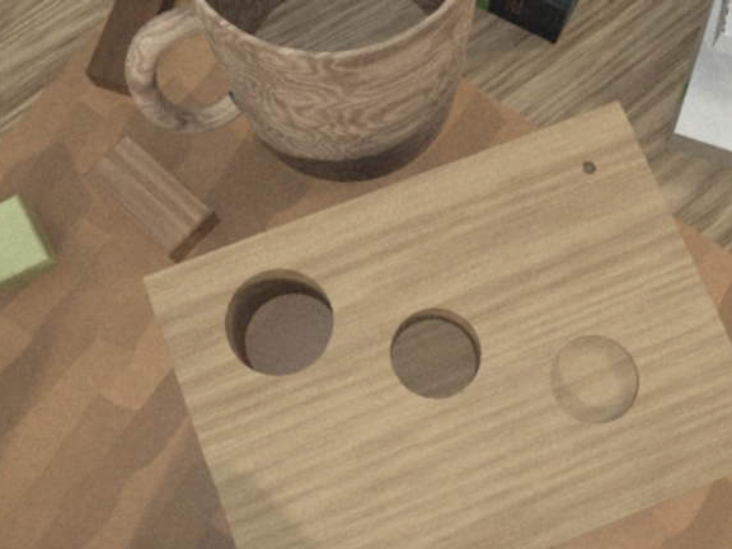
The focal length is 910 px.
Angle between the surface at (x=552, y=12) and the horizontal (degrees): 89
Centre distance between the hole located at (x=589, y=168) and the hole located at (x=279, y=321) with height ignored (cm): 13
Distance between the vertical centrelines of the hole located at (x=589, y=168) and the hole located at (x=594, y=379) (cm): 8
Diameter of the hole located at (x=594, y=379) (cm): 3
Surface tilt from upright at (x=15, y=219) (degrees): 90
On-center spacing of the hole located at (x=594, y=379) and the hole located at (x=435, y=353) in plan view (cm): 6
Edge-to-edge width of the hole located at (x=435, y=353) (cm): 3
